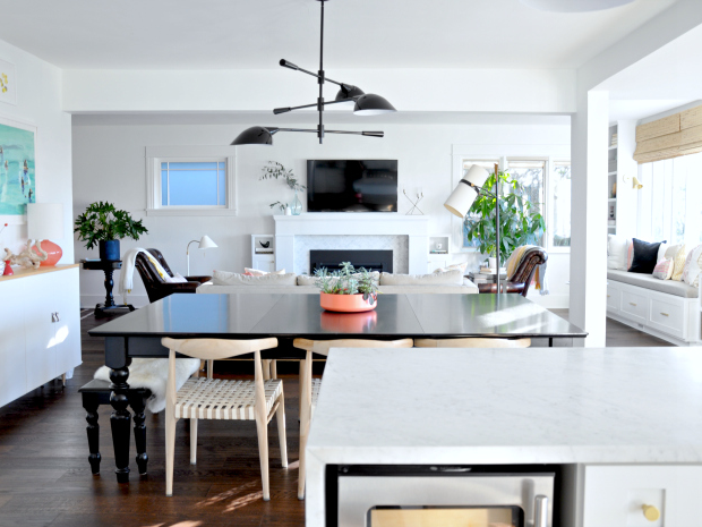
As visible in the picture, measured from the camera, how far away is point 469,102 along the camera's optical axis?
5207mm

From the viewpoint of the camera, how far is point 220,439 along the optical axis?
3150 mm

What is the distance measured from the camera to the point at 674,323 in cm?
556

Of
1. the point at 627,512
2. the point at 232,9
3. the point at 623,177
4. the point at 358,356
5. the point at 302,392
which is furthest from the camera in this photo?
the point at 623,177

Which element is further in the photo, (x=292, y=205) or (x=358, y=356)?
(x=292, y=205)

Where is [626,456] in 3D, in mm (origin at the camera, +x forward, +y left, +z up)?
(889, -416, -290)

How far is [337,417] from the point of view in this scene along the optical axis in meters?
1.01

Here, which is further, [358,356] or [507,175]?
[507,175]

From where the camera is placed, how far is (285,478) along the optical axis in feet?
8.77

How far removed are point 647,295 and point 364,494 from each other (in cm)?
596

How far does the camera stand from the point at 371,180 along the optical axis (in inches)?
313

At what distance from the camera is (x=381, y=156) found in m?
7.94

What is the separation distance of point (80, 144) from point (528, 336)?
723 centimetres

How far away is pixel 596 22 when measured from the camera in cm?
396

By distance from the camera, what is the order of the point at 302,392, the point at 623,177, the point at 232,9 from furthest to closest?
the point at 623,177 > the point at 232,9 > the point at 302,392

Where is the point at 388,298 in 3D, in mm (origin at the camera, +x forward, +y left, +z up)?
(3462, -223, -207)

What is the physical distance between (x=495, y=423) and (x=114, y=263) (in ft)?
23.0

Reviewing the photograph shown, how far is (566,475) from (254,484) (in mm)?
1923

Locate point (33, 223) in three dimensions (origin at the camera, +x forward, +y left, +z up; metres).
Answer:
(4.27, 2.31, 0.29)

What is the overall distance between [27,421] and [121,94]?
9.80ft

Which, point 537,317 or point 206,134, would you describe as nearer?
point 537,317

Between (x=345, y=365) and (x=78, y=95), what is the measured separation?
15.6ft

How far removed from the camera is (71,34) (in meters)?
4.20
